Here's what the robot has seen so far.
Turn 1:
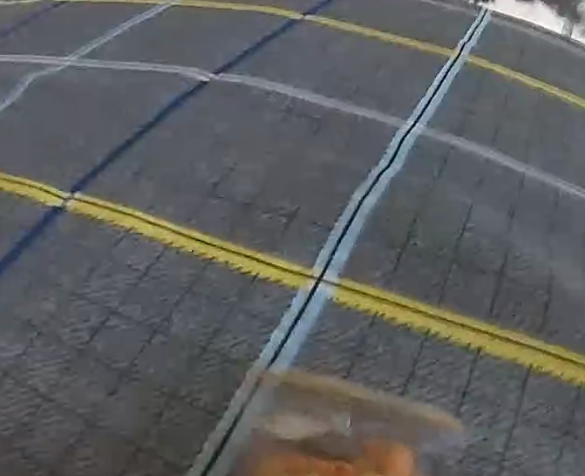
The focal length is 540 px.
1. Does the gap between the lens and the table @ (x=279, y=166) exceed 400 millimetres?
Nope.
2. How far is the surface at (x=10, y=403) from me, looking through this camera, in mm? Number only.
132
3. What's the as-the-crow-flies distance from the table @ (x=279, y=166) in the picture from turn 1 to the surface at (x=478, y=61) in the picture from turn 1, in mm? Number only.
179
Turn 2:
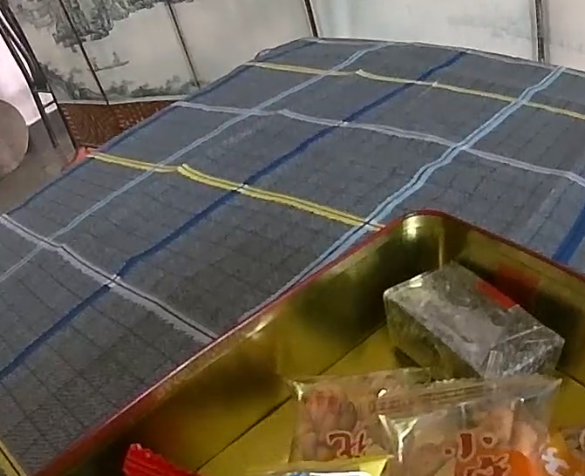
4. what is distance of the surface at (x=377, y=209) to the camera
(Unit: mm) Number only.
311
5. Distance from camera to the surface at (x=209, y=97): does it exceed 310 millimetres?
Yep.
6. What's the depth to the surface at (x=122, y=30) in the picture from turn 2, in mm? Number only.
1606
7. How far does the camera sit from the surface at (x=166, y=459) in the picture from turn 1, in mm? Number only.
123
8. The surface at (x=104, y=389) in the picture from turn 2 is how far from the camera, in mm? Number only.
235
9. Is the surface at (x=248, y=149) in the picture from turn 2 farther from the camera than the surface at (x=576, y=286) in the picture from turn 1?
Yep.
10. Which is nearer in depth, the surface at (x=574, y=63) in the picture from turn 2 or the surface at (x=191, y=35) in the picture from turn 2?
surface at (x=574, y=63) in the picture from turn 2
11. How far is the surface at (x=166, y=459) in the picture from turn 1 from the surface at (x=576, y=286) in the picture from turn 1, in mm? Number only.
147
